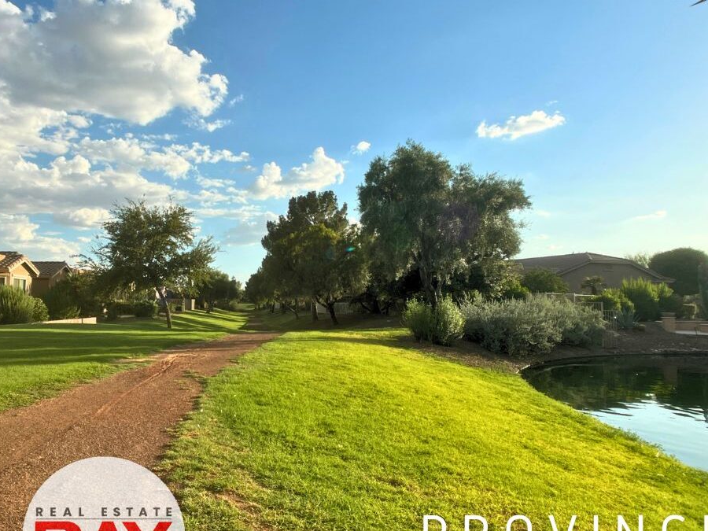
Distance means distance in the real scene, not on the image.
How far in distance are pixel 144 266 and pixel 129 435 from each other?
21.4 metres

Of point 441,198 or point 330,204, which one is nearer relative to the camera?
point 441,198

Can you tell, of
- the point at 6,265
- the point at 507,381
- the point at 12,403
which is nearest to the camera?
the point at 12,403

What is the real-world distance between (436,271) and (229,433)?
22.8 meters

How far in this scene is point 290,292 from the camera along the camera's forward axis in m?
38.3

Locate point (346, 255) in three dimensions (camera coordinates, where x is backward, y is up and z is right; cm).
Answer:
(-3742, 80, -54)

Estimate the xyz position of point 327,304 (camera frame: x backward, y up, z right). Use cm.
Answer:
(-4000, -327, -215)

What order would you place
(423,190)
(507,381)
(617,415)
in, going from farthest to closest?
(423,190) → (507,381) → (617,415)

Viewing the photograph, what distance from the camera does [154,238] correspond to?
84.9 ft

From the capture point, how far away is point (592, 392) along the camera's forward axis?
49.8ft

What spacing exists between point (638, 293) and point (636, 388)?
21.5 meters

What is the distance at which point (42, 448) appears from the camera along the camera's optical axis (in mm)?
5844

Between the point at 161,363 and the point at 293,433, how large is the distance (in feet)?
22.7

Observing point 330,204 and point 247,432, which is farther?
point 330,204

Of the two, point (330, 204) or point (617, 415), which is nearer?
point (617, 415)

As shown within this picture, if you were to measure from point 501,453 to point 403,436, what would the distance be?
149 centimetres

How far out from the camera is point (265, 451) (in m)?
5.94

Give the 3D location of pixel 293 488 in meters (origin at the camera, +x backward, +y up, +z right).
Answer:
(-4.99, -2.30, -0.62)

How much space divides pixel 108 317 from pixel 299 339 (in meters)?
27.7

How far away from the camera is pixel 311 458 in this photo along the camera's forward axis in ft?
19.2

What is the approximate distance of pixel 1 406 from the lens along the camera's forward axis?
774 cm

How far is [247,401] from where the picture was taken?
27.0 feet

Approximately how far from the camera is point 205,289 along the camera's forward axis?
7575 cm
